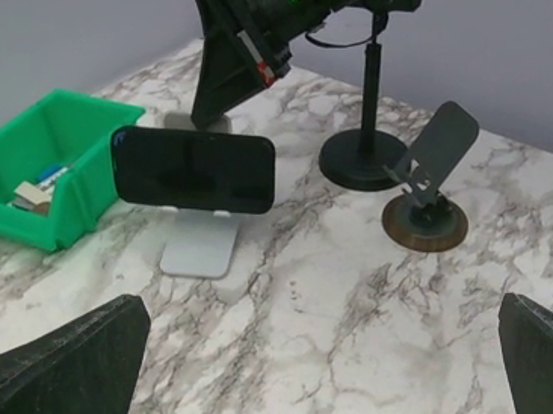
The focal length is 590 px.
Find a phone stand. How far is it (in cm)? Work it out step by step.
Position in the image: (198, 250)
Endpoints: (171, 237), (231, 252)
Apparent span = sqrt((231 - 171)^2 + (252 - 237)^2) = 62 px
True span: about 6.7 cm
Distance from the camera = focal length * true span / apparent span = 590 * 6.7 / 62 = 63.8 cm
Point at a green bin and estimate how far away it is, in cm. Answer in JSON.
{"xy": [67, 129], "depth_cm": 67.6}
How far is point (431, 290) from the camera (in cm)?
57.7
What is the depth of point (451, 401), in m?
0.49
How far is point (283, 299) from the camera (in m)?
0.56
